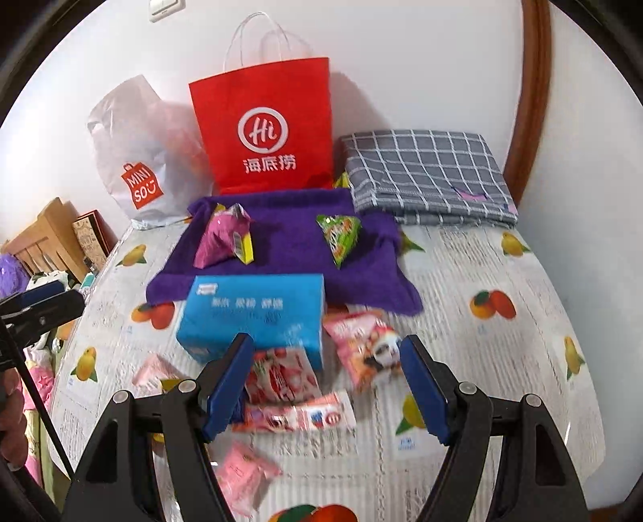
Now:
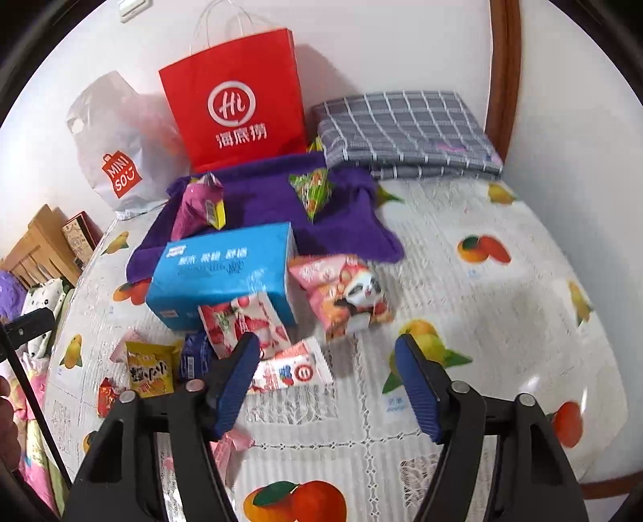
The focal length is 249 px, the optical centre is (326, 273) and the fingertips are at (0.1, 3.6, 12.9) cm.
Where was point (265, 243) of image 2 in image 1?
[300, 297]
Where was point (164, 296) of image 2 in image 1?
[199, 336]
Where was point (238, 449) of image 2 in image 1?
[267, 477]
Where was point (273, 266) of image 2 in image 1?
[309, 321]
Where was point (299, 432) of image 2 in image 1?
[322, 464]
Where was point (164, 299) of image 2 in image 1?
[198, 339]
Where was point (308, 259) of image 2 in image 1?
[340, 317]
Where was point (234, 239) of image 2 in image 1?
[267, 286]
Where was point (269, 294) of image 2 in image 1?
[306, 349]
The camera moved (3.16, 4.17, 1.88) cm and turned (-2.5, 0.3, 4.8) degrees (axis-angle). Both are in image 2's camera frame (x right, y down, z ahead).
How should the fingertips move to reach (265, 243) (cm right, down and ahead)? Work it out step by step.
In image 1: (300, 297)
Lens distortion: small
With the camera's turn undone = (300, 297) rotated by (2.5, -0.3, -4.8) degrees = (300, 288)
Parallax in y = 288 − 243 = 45 px
Pixels from centre = 288 − 273 = 15 px
Depth = (focal length × move down − pixels from centre × move ahead) / parallax = (249 × 4.17 − 15 × 1.88) / 45 = (1038.33 − 28.2) / 45 = 1010.13 / 45 = 22.4 cm
Right of the camera = (x − centre x) × depth / focal length = (265 − 326) × 22.4 / 249 = -5.5 cm
Down from the camera = (y − centre y) × depth / focal length = (243 − 273) × 22.4 / 249 = -2.7 cm
From the fingertips = (right, down, depth) − fingertips = (-5.5, -2.7, 22.4) − (0.1, 3.6, 12.9) = (-5.6, -6.3, 9.5) cm
Would the fingertips close on that exact spot? no
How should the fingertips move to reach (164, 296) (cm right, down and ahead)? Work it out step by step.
In image 1: (199, 336)
Lens distortion: too large to triangulate
Depth ≈ 20.0 cm
Right of the camera ≈ -15.4 cm
Down from the camera ≈ 2.2 cm
From the fingertips = (right, down, depth) − fingertips = (-15.4, 2.2, 20.0) − (0.1, 3.6, 12.9) = (-15.5, -1.4, 7.1) cm
Would the fingertips close on that exact spot? no
